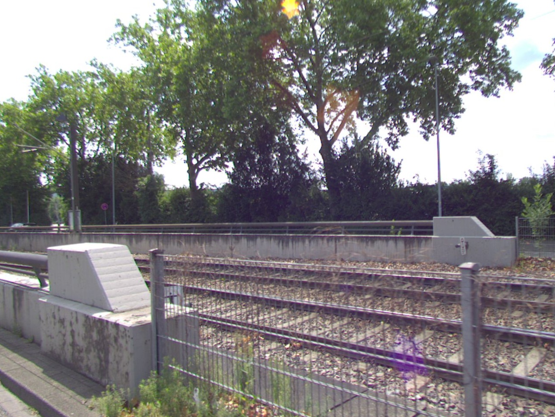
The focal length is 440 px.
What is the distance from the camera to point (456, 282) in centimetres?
943

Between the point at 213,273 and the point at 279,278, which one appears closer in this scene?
the point at 279,278

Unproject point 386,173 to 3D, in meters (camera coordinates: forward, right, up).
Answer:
(24.33, 6.15, 1.91)

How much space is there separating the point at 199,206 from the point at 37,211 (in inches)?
1530

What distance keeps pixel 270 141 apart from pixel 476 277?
23656 mm

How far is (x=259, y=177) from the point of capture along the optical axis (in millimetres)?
30606

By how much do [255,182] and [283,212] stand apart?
3337 mm

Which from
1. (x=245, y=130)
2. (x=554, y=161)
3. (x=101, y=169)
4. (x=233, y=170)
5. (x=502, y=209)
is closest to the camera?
(x=554, y=161)

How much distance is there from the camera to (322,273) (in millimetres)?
12370

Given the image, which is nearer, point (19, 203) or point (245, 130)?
point (245, 130)

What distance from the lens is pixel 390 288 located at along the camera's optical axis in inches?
372

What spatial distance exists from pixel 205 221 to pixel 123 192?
43.6ft

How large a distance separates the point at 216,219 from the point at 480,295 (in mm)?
29391

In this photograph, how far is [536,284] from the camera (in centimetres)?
842

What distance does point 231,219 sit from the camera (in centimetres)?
3312

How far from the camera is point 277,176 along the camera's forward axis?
110 feet

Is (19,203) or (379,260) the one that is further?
(19,203)

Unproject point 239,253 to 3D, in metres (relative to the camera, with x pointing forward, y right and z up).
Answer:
(16.68, -1.39, -1.64)

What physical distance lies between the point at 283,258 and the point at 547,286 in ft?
28.2

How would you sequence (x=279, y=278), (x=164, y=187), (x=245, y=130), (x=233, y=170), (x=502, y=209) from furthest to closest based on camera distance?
1. (x=164, y=187)
2. (x=233, y=170)
3. (x=245, y=130)
4. (x=502, y=209)
5. (x=279, y=278)

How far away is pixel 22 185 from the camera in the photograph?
62.3 metres

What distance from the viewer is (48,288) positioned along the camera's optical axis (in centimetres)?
1290

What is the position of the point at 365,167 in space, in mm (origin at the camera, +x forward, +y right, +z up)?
(25146, 5108, 2310)
